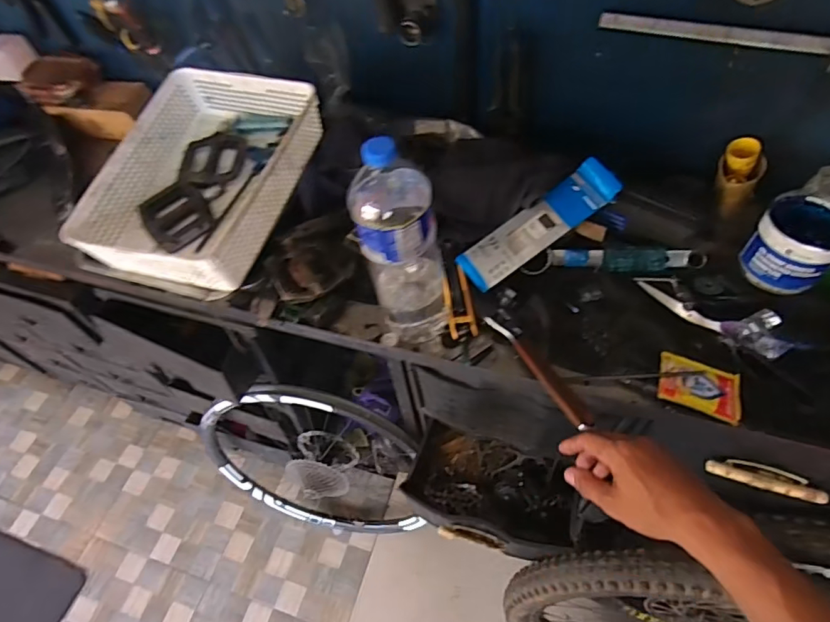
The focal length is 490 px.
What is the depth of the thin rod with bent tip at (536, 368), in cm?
62.4
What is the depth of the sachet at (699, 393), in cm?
60.5
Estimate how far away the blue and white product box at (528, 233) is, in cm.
70.8
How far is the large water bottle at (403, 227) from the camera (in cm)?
59.9
